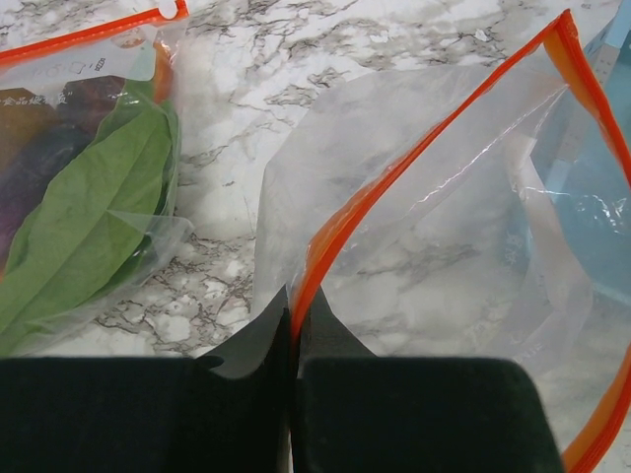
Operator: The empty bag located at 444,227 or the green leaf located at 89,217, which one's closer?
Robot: green leaf
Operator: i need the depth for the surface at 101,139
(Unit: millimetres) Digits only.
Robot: 264
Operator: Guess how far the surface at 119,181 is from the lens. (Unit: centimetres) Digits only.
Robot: 25.9
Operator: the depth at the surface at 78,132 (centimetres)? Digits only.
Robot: 27.0
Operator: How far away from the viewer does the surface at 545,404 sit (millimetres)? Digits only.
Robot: 299
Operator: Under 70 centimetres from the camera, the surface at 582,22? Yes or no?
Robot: yes
